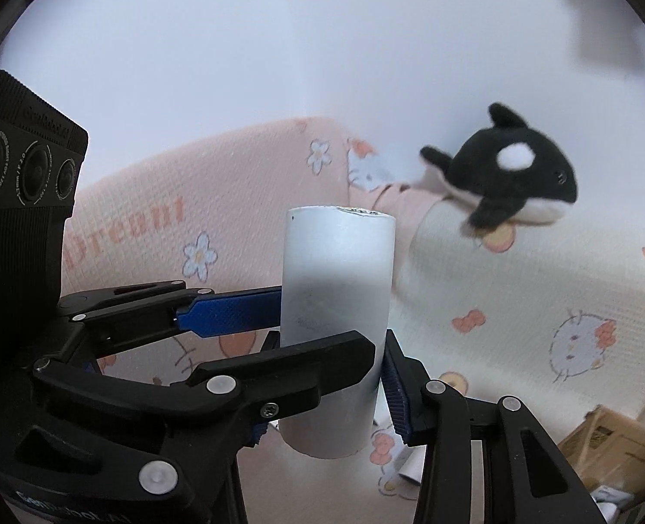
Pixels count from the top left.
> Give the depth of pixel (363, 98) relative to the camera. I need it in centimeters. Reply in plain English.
Pixel (363, 98) is at a depth of 39.8 centimeters.
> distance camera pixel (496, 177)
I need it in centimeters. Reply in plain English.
The depth of pixel (496, 177) is 23.6 centimeters.
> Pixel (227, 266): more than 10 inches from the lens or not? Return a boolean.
true
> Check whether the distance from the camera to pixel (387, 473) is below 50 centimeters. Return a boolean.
true
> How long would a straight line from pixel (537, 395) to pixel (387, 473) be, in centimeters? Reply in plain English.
Between pixel (537, 395) and pixel (387, 473), the distance is 23.7 centimeters.
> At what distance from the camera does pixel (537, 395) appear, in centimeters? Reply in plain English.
From where the picture was taken, pixel (537, 395) is about 25.0 centimeters away.
